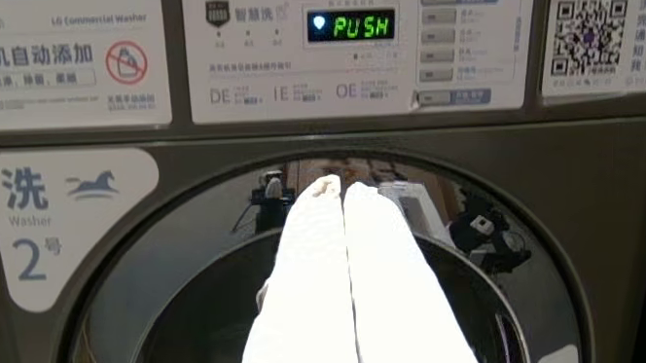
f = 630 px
Tell me which of pixel [5, 82] and pixel [509, 208] is more distant from the lens.
Answer:
pixel [509, 208]
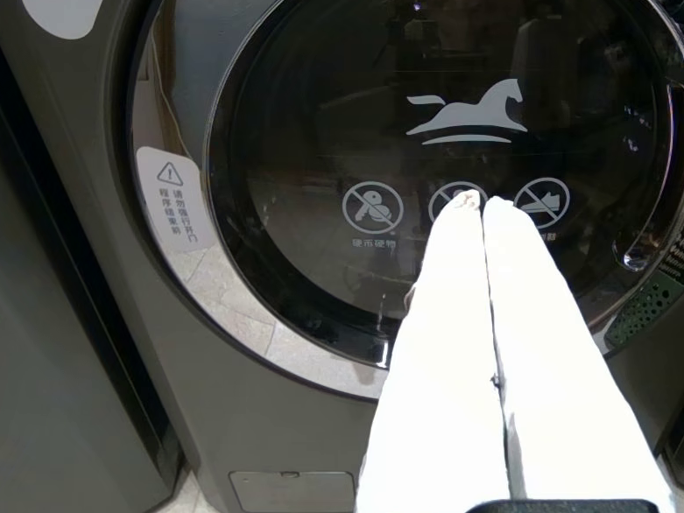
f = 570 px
Tell me which of pixel [283, 446] and pixel [331, 0] is more distant from the lens.
Answer:
pixel [283, 446]
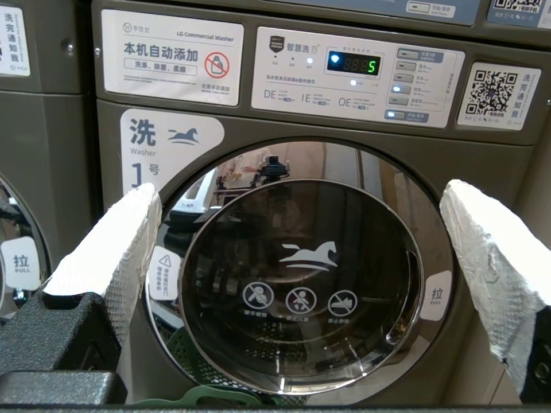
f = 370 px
Tell me which of pixel [26, 132] and pixel [446, 263] is more distant from the lens.
Answer:
pixel [446, 263]
